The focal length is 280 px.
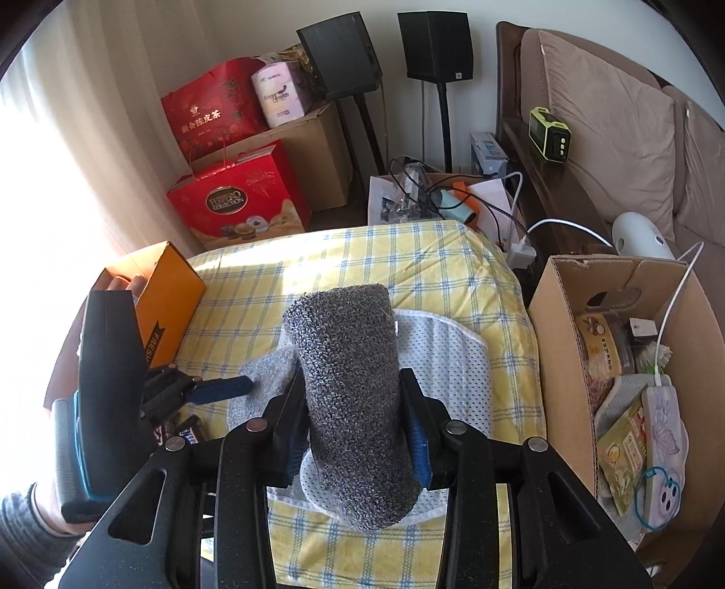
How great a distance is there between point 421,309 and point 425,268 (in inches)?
2.13

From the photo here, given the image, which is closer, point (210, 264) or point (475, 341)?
point (475, 341)

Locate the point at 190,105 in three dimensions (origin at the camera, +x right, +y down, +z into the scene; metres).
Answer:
(-0.386, -0.459, 0.448)

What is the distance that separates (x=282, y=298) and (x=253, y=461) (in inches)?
10.60

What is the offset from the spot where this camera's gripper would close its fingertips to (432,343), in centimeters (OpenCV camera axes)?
(6.5, 0.0, 10.1)

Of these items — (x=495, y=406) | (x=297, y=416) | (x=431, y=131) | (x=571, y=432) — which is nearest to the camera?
(x=297, y=416)

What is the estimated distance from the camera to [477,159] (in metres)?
0.729

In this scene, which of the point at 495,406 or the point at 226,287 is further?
the point at 226,287

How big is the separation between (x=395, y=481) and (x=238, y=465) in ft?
0.165

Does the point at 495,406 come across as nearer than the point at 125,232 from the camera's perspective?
Yes

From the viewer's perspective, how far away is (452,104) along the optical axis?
717 mm

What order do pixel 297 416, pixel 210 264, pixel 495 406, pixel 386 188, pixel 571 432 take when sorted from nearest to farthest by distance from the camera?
pixel 297 416 → pixel 571 432 → pixel 495 406 → pixel 210 264 → pixel 386 188

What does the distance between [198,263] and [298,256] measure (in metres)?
0.183

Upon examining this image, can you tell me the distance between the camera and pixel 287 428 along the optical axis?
0.252 feet

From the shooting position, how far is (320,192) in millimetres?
680

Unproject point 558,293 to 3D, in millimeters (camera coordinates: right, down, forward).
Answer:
(165, -6, 183)

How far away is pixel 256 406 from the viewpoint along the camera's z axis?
208 mm

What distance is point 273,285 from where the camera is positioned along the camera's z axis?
13.24 inches

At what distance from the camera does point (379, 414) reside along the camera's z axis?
0.272 feet

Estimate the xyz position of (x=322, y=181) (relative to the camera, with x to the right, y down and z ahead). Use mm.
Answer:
(-81, -301, 652)

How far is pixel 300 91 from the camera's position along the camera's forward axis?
0.520 meters

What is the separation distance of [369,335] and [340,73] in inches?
26.98

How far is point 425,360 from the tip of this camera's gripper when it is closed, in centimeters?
11.0

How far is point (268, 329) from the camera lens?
295mm

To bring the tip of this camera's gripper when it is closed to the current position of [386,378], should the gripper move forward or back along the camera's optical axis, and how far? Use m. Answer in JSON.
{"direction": "back", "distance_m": 0.039}

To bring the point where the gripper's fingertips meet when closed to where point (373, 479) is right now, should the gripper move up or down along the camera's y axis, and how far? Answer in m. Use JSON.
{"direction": "down", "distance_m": 0.020}

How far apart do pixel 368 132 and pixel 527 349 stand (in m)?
0.719
